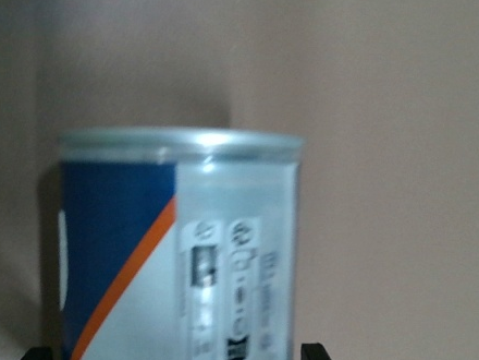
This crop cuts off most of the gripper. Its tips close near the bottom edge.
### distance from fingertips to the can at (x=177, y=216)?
3.2 in in a straight line.

